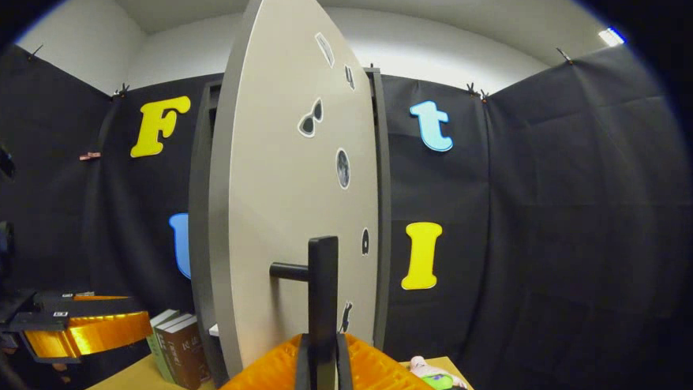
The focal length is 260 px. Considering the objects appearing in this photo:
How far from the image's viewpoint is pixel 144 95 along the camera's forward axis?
2.641ft

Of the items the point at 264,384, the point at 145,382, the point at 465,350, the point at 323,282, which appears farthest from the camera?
the point at 465,350

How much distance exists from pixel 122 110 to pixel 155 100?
0.684 feet

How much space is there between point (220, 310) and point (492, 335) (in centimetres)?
112.0

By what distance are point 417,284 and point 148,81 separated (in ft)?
5.432

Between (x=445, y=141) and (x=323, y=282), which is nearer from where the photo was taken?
(x=323, y=282)

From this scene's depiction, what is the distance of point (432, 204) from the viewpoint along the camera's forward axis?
2.998ft

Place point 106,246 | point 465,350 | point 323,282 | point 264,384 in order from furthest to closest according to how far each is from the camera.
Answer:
point 465,350 > point 106,246 > point 323,282 > point 264,384

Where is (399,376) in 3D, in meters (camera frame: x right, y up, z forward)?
(0.024, -0.081, 0.075)

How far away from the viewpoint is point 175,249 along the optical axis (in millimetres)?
734

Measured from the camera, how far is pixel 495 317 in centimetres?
79.1

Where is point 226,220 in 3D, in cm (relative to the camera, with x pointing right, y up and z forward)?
(-5.3, -1.2, 10.4)

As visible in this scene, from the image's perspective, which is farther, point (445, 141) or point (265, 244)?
point (445, 141)

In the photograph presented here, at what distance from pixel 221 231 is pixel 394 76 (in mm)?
1103

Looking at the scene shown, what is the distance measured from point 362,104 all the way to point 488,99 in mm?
951

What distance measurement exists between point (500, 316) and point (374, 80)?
1022 mm

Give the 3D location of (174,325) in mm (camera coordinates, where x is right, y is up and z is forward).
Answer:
(-442, -377, 460)

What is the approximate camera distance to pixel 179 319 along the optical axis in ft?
1.670

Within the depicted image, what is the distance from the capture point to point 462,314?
2.914 feet

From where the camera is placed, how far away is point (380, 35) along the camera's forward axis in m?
1.108

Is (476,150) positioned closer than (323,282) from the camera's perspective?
No

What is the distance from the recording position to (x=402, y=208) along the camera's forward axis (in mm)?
897

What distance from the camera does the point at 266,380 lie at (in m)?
0.073
